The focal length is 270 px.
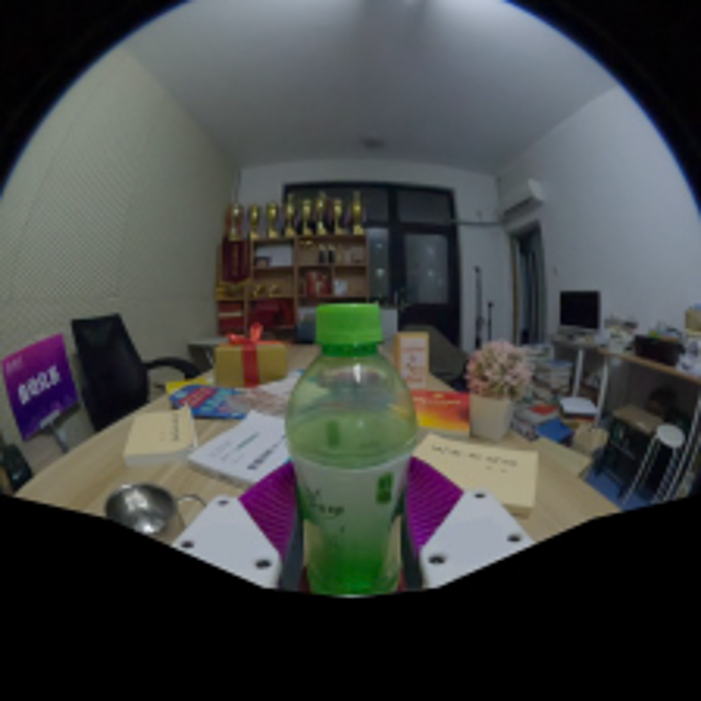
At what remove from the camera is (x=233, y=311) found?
9.369ft

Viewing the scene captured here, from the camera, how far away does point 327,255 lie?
301.9 centimetres

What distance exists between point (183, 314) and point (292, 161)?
7.536ft

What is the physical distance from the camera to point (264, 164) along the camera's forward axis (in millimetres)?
2729

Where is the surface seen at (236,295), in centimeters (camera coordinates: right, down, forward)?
(-130.1, -59.7, 284.0)

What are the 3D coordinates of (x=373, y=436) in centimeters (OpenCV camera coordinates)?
(0.8, 3.1, 9.4)

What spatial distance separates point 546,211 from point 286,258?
3.06 metres

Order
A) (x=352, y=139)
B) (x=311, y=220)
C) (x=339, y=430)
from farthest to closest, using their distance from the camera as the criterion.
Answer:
(x=311, y=220)
(x=352, y=139)
(x=339, y=430)

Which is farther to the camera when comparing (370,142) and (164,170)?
(370,142)

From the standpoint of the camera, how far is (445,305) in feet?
10.77

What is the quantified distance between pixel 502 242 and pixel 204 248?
3.69 meters

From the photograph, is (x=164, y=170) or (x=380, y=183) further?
(x=380, y=183)

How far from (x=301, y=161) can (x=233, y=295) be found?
1.89 m

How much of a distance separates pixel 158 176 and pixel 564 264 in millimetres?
3679

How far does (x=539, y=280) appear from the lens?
2.67m

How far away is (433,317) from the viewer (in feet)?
10.80

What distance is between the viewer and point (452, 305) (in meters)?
3.29

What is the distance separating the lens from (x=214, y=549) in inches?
2.49

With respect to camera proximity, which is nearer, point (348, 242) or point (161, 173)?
point (161, 173)

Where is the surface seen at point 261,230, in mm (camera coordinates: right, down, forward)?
(-1088, -1423, 2928)

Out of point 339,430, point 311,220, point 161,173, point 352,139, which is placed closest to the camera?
point 339,430

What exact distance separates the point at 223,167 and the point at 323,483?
338.7cm

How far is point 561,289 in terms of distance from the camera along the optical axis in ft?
7.02
